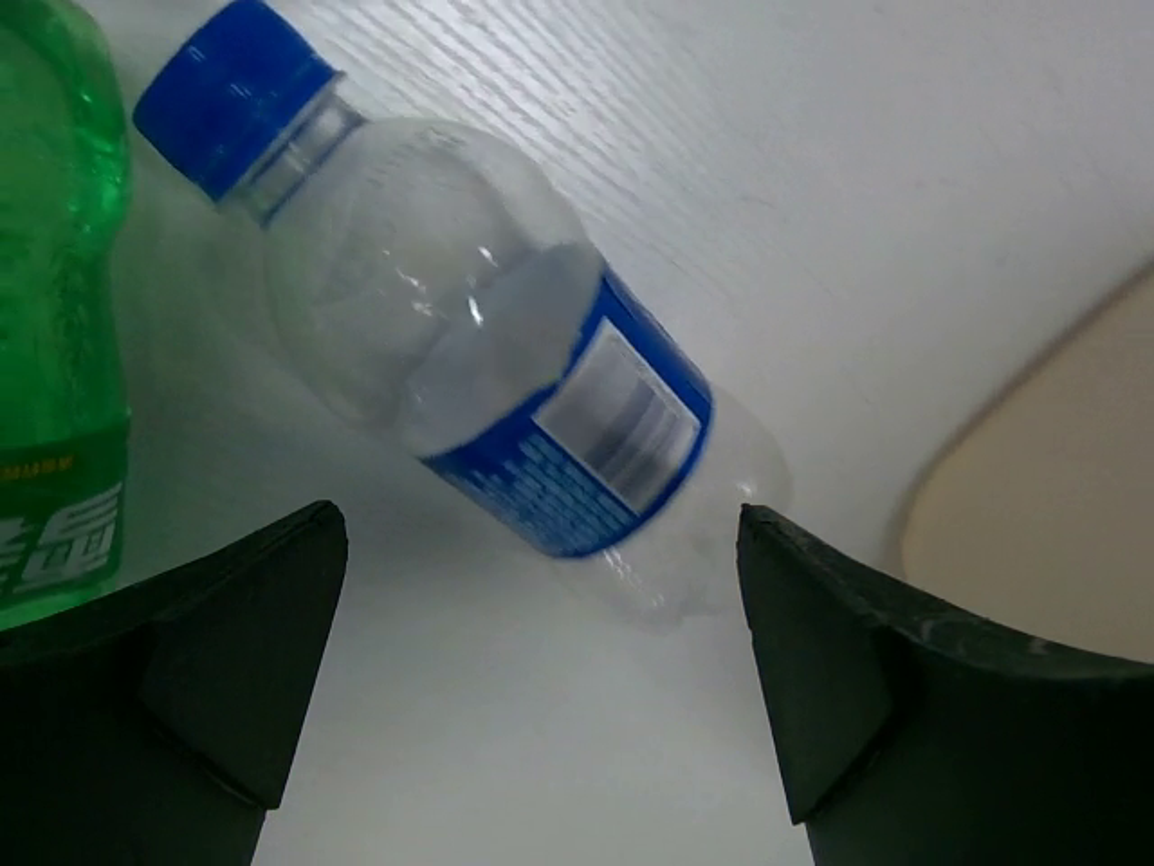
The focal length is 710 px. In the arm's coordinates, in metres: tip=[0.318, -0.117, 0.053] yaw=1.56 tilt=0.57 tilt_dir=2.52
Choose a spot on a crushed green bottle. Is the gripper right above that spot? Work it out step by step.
Crushed green bottle: pixel (65, 181)
Spot straight below the gripper: (538, 519)
Error right in the image ≈ -0.073 m
Error up in the image ≈ 0.069 m
Image right, in the arm's axes = (cos(yaw), sin(yaw)) = (cos(1.56), sin(1.56)) = (0.011, 1.000)
Image up, in the arm's axes = (-sin(yaw), cos(yaw)) = (-1.000, 0.011)
Move = error right × image right + error up × image up = -0.073 × (0.011, 1.000) + 0.069 × (-1.000, 0.011) = (-0.070, -0.072) m
Goal = tip + move = (0.318, -0.117) + (-0.070, -0.072) = (0.248, -0.189) m
Length of the move = √((-0.070)² + (-0.072)²) = 0.100 m
Lined up (within 0.02 m)? 0.100 ≥ 0.02, so no
